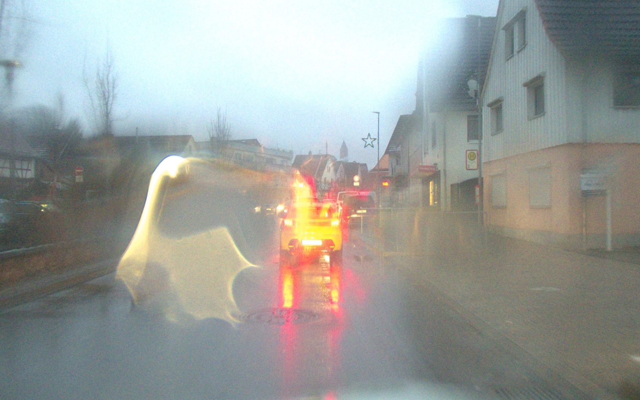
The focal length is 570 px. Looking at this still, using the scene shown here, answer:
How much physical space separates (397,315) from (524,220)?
13056mm

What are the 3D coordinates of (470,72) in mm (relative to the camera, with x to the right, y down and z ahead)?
(6119, -4917, 23146)

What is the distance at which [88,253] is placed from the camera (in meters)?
13.2

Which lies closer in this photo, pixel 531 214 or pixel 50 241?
pixel 50 241

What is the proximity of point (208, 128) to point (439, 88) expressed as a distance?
68.4 feet

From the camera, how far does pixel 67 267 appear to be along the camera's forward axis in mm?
11824

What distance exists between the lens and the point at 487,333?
271 inches

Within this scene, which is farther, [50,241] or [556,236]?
[556,236]

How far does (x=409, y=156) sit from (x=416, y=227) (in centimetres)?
2550

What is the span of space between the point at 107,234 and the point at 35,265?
499 centimetres

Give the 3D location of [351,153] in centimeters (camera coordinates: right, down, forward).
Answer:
(321, -451, 5811)

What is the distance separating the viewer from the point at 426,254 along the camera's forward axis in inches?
613

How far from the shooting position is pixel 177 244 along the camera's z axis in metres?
19.8

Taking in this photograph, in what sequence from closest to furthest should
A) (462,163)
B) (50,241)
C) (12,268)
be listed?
(12,268), (50,241), (462,163)

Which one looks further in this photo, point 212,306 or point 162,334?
point 212,306

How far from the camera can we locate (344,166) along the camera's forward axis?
58358 millimetres

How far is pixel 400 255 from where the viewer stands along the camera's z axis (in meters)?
15.5

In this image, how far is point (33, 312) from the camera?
27.1 feet

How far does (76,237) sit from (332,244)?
6.18m

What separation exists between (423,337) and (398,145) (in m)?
52.2

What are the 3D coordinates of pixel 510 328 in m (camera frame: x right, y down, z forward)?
(2.28, 1.46, 6.81)

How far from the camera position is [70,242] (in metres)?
12.8

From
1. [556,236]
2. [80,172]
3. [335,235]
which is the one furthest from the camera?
[80,172]
